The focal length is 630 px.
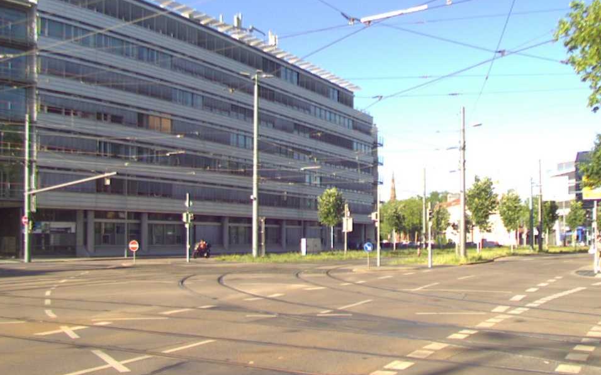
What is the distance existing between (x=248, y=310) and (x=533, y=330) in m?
5.65

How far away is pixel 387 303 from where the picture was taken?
14158mm

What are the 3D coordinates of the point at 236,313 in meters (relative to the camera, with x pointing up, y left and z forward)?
(-2.45, 1.27, 12.38)

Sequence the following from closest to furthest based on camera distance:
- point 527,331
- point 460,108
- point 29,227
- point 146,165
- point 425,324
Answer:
1. point 527,331
2. point 425,324
3. point 460,108
4. point 29,227
5. point 146,165

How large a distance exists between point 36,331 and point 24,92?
5021 cm

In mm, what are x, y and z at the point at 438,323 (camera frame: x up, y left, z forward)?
(-2261, -2352, 10527)

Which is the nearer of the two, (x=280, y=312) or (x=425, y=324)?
(x=425, y=324)

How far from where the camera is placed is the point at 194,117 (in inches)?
2681

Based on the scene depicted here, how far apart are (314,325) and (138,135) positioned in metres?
54.2

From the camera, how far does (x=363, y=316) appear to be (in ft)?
37.7

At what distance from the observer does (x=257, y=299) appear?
15.4m

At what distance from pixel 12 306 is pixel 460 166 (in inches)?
1195

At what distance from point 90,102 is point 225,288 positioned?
1711 inches

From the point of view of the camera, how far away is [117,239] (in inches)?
2394

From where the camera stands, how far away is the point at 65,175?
55.8m

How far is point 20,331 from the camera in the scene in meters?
10.3

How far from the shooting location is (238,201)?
73.7 m

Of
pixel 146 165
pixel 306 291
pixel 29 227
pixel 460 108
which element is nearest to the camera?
pixel 306 291

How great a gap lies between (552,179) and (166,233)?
3942 cm

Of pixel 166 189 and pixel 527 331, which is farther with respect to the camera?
pixel 166 189

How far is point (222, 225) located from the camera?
72506mm

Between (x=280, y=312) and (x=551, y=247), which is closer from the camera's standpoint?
(x=280, y=312)

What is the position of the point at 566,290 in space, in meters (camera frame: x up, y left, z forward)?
(-2.75, -7.30, 16.92)
